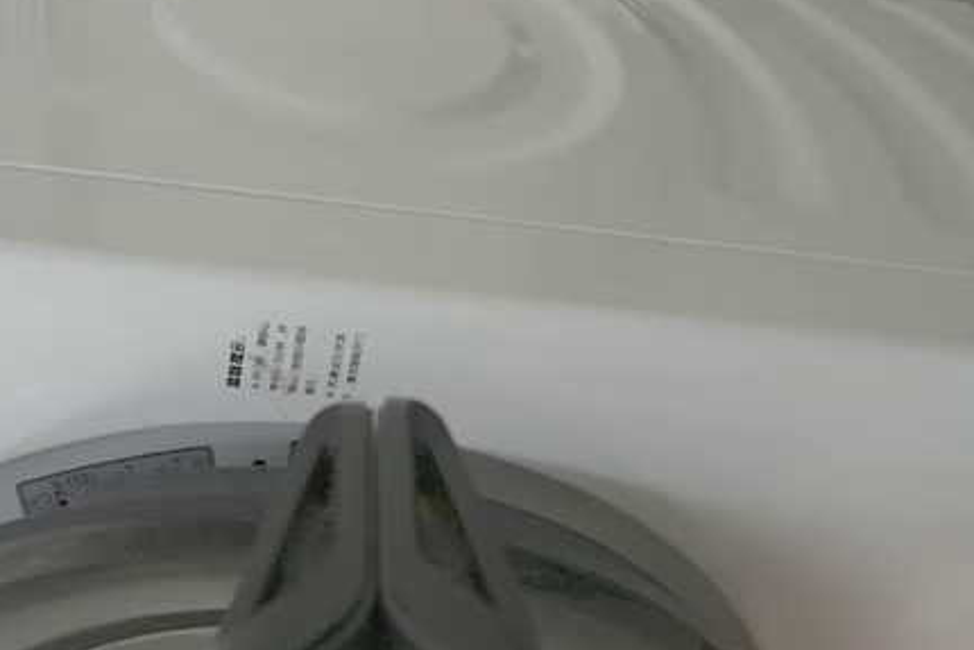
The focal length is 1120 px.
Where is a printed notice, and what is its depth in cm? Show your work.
Pixel: (297, 361)
Edge pixels: (228, 352), (360, 368)
Size in the image = sqrt((360 - 228)^2 + (368 - 352)^2) = 133 px
True size: about 4.3 cm
Depth = focal length * true size / size in the image = 1120 * 4.3 / 133 = 36.2 cm
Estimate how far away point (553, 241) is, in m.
0.38
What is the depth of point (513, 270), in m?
0.37
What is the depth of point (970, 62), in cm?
58.8
